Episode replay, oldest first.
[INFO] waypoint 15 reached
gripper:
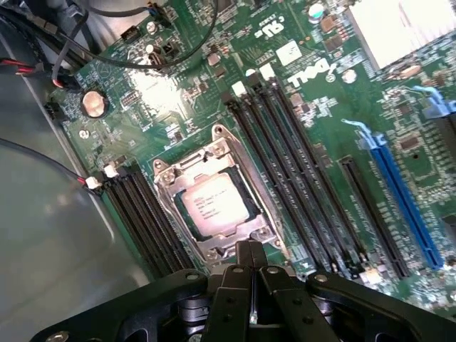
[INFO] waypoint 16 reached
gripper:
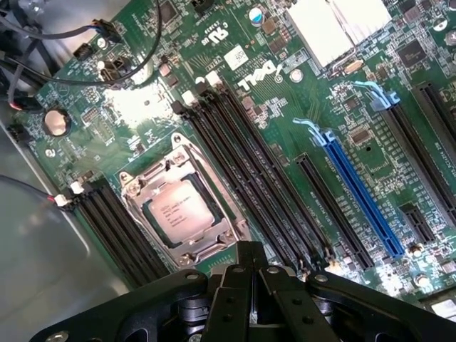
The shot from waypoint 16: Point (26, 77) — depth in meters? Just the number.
0.232
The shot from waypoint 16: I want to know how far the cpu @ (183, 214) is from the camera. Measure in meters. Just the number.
0.213
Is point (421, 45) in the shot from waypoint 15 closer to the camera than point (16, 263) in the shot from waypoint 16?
Yes.
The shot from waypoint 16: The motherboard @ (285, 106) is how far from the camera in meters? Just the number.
0.189
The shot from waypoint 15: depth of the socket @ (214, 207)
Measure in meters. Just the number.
0.210
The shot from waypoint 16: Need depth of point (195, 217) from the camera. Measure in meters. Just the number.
0.211
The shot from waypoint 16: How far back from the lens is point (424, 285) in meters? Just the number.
0.194
